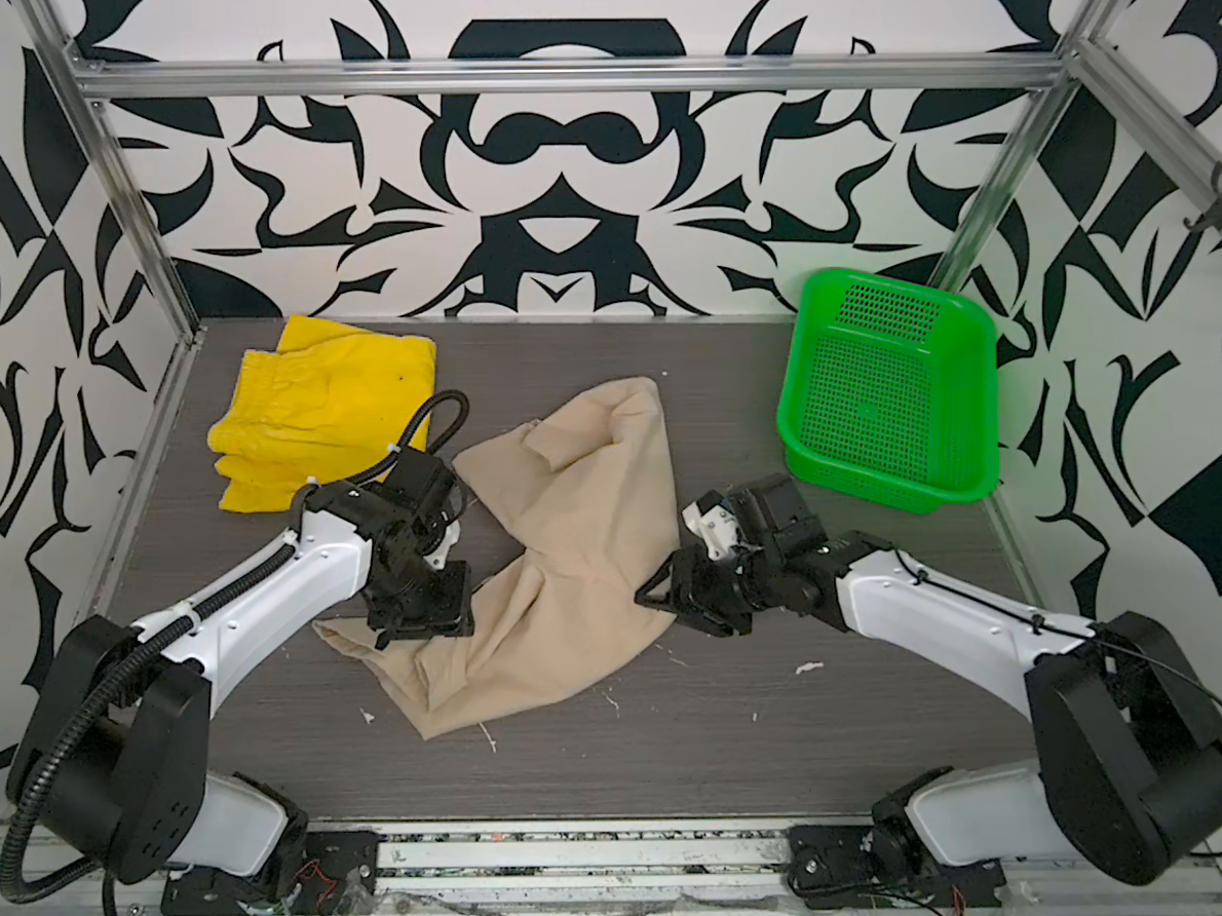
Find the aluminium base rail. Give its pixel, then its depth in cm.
(317, 868), 75.0 cm
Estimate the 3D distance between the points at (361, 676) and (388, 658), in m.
0.085
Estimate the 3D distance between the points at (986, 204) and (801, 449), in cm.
47.8
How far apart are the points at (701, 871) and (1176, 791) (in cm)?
45.1
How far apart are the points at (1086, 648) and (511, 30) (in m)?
0.826
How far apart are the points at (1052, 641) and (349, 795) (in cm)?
66.2
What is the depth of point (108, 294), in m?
1.071
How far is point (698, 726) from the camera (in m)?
0.854
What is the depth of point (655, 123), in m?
1.039
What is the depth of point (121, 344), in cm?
109.9
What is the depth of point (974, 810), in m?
0.580
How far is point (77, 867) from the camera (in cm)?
45.0
